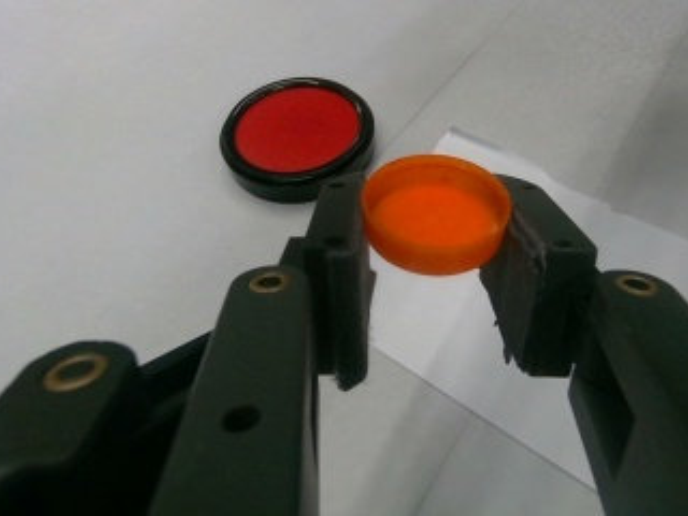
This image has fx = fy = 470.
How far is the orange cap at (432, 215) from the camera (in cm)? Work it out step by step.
Real size ≈ 2.4 cm
Edge pixels: (364, 215), (510, 215)
Size in pixels = 510 - 364 = 146 px
Depth = focal length × real size / size in pixels = 470 × 2.4 / 146 = 7.7 cm
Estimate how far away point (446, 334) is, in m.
0.167
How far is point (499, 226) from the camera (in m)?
0.076
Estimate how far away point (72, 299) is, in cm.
17.9
